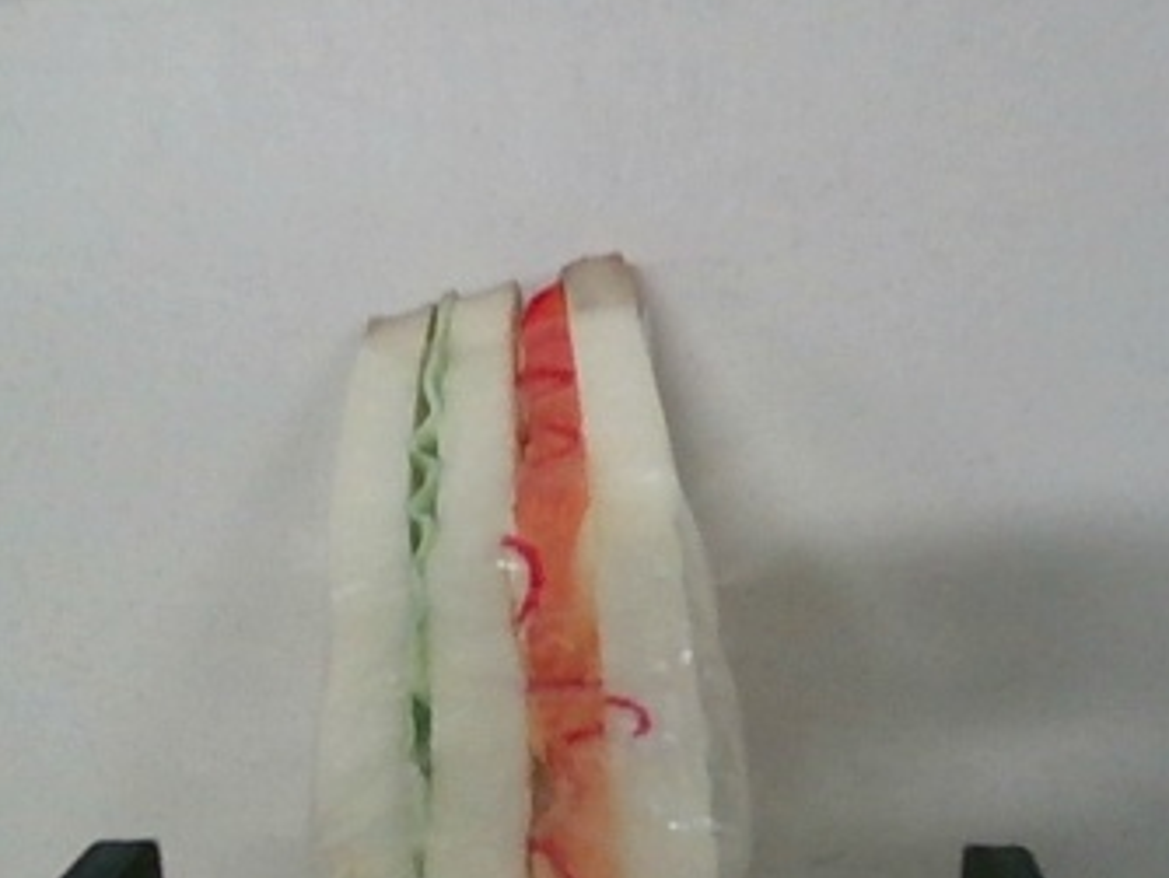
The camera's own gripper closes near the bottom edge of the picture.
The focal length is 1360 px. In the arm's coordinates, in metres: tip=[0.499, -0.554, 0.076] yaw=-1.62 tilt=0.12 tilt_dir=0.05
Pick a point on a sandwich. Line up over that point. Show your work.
Sandwich: at (530, 767)
Where the gripper would land: (574, 865)
Gap right in the image ~ -0.005 m
Gap up in the image ~ 0.013 m
Image right, in the arm's axes = (cos(yaw), sin(yaw)) = (cos(-1.62), sin(-1.62)) = (-0.049, -0.999)
Image up, in the arm's axes = (-sin(yaw), cos(yaw)) = (0.999, -0.049)
Move = gap right * image right + gap up * image up = -0.005 * (-0.049, -0.999) + 0.013 * (0.999, -0.049) = (0.013, 0.004) m
New position = tip + move = (0.499, -0.554) + (0.013, 0.004) = (0.512, -0.550) m
Length of the move = sqrt(0.013**2 + 0.004**2) = 0.014 m
Lined up before the move (within 0.02 m)? 0.014 < 0.02, so yes
